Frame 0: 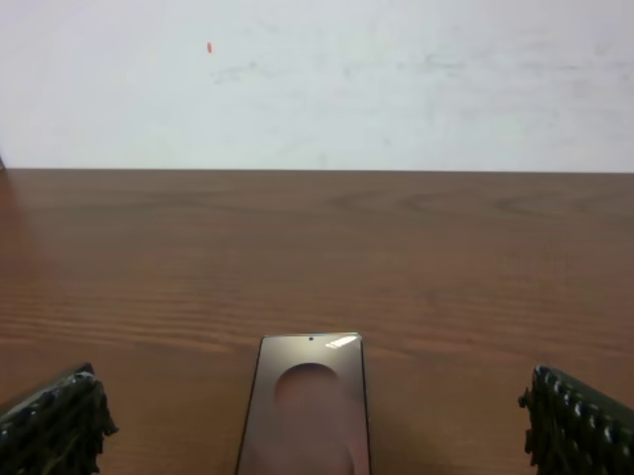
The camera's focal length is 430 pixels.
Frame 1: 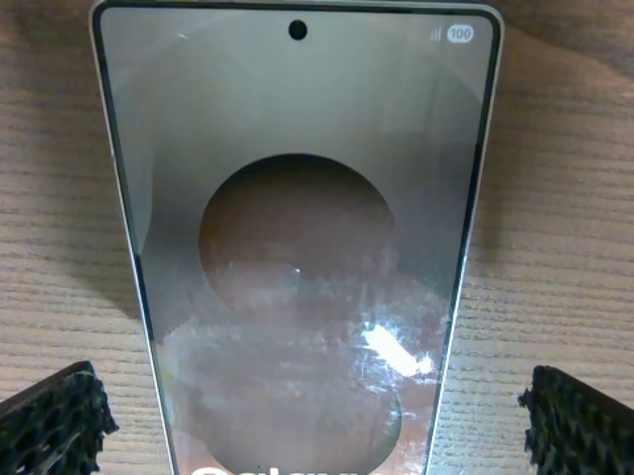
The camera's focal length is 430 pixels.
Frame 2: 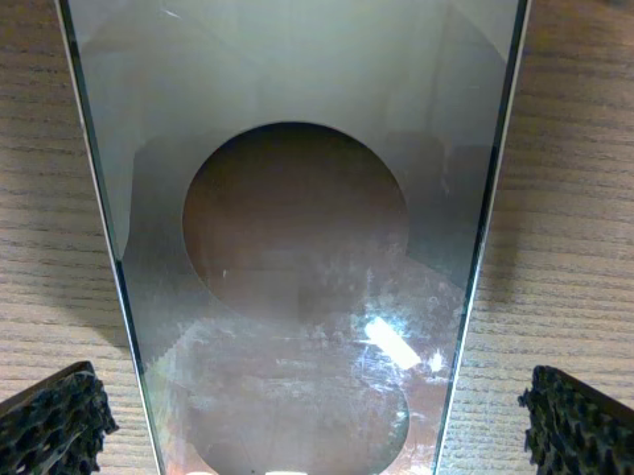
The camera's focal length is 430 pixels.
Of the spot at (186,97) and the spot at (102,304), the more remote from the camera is the spot at (102,304).
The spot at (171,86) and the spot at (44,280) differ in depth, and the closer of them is the spot at (171,86).
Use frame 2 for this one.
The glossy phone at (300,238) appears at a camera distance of 9 centimetres.
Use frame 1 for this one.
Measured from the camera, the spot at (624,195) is 11 centimetres away.
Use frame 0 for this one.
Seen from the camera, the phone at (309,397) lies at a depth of 29 centimetres.
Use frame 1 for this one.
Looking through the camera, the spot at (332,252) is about 10 centimetres away.
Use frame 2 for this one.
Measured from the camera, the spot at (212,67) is 8 centimetres away.
